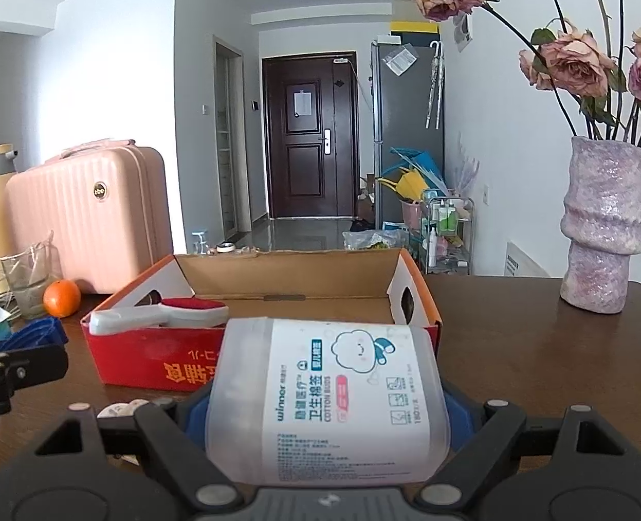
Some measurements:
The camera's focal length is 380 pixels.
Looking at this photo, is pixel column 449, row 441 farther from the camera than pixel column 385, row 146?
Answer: Nope
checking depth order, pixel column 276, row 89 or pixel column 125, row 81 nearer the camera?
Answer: pixel column 125, row 81
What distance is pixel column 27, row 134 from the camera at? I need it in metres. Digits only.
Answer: 2.7
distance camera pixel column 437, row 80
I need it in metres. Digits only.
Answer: 2.7
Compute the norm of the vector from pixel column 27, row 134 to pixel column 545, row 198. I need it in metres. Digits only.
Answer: 4.0
